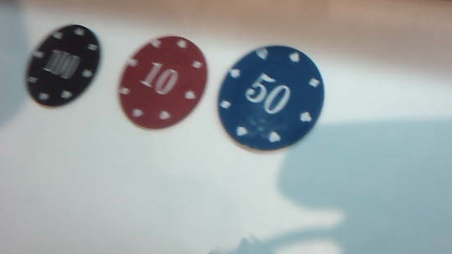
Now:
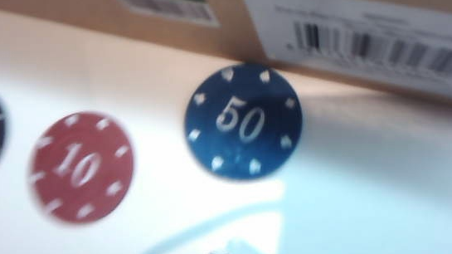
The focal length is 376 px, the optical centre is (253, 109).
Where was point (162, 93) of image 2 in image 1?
[232, 17]
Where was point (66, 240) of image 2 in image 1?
[150, 140]
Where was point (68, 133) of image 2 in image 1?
[152, 54]
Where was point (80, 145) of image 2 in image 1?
[162, 63]
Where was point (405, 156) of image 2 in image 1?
out of view
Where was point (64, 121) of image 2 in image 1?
[149, 45]
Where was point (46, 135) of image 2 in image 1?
[134, 57]
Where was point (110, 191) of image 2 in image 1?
[188, 98]
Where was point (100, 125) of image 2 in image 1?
[179, 46]
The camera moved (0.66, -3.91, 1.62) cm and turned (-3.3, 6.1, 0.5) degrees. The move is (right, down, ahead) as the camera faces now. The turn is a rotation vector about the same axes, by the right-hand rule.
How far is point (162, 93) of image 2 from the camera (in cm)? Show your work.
In image 1: (232, 17)
Lens distortion: small
Corrected for the turn = (232, 17) rotated by (3.3, -6.1, -0.5) degrees = (190, -7)
Disparity in y = -7 - 93 = -100 px
Pixels from centre = -7 - 109 = -116 px
Depth = (focal length * move down - pixels from centre * move ahead) / disparity = (376 * (-3.91) - (-116) * 1.62) / (-100) = (-1470.16 - (-187.92)) / (-100) = -1282.24 / (-100) = 12.8 cm
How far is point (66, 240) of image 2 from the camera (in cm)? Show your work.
In image 1: (150, 140)
Lens distortion: small
Corrected for the turn = (150, 140) rotated by (3.3, -6.1, -0.5) degrees = (106, 120)
Disparity in y = 120 - 240 = -120 px
Pixels from centre = 120 - 109 = 11 px
Depth = (focal length * move down - pixels from centre * move ahead) / disparity = (376 * (-3.91) - 11 * 1.62) / (-120) = (-1470.16 - 17.82) / (-120) = -1487.98 / (-120) = 12.4 cm
